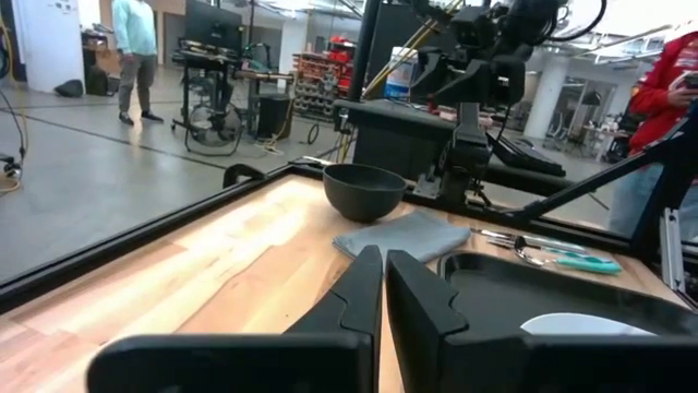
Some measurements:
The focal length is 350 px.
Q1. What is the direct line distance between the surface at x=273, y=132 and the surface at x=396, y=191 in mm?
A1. 3874 mm

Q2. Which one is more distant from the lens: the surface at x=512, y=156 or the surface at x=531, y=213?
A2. the surface at x=512, y=156

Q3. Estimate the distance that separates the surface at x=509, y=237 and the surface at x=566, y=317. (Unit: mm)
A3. 259 mm

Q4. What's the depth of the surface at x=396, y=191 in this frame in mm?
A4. 617 mm

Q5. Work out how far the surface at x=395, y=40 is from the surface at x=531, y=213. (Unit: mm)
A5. 1211 mm

